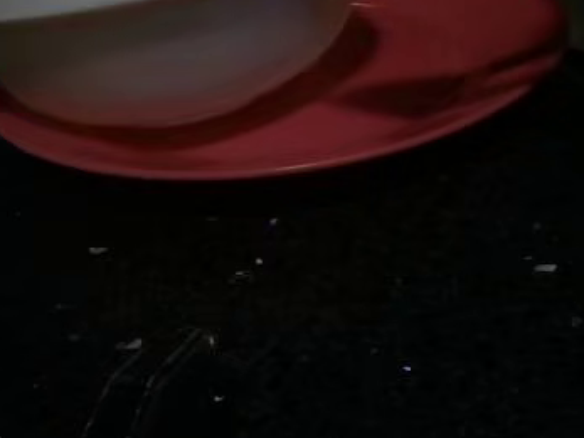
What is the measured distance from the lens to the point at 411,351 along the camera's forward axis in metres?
0.137

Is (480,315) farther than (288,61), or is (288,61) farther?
(288,61)

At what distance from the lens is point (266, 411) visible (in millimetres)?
129

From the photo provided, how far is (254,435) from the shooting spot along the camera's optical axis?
0.125m

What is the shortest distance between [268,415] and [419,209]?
77mm

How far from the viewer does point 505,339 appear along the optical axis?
0.139 meters

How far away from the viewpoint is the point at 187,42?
0.612ft

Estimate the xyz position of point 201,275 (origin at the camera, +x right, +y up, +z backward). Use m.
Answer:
(-0.022, -0.014, -0.174)

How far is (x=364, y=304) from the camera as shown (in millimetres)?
156

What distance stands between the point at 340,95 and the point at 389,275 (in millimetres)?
96

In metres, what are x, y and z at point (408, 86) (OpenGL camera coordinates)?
(0.041, 0.046, -0.237)

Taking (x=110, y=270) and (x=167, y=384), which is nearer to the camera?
(x=167, y=384)

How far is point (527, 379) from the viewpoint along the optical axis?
12.2cm

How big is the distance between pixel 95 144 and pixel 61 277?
0.176 feet

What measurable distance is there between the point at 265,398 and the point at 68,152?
0.108 m

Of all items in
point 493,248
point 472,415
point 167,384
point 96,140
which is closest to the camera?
point 167,384

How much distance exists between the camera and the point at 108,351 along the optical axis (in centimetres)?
15.2

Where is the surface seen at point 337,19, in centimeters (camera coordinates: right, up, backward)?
(1.5, 6.2, -21.6)

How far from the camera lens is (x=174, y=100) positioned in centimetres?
20.4

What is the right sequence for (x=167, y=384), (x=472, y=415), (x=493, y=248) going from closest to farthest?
(x=167, y=384) → (x=472, y=415) → (x=493, y=248)

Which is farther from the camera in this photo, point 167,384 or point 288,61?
point 288,61

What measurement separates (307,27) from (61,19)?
6.6 centimetres

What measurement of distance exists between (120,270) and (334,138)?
7.6cm
